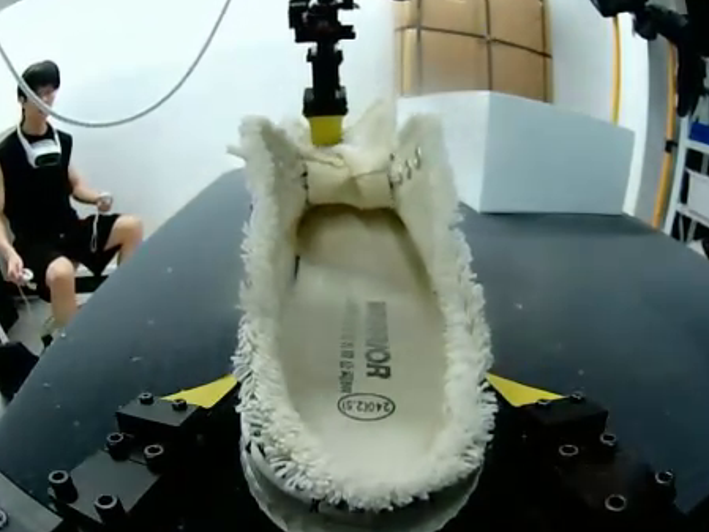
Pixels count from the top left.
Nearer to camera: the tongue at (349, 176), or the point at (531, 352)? the point at (531, 352)
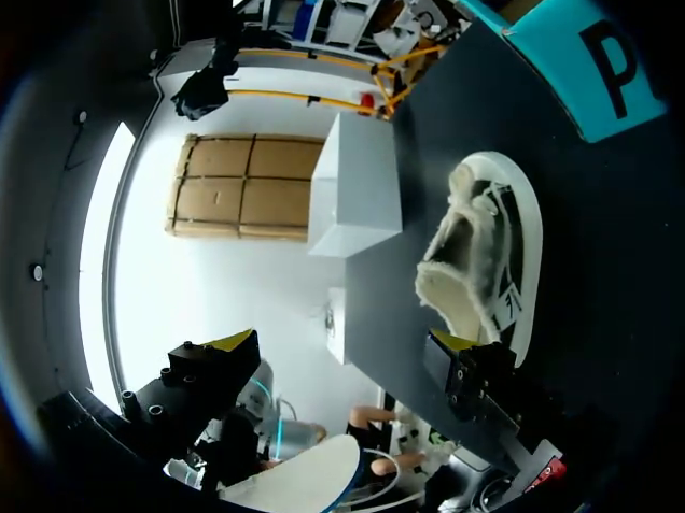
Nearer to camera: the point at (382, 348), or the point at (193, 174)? the point at (382, 348)
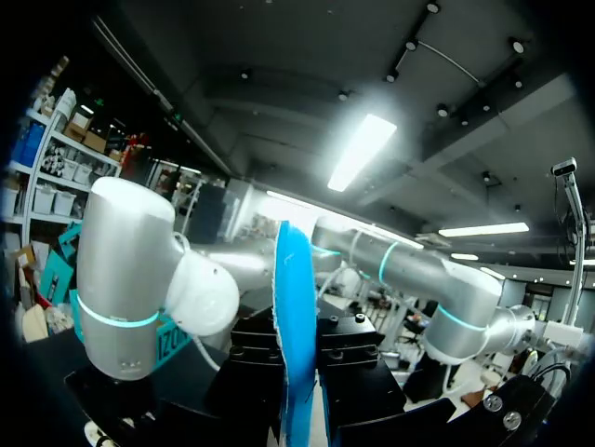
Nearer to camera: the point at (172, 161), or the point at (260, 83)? the point at (260, 83)
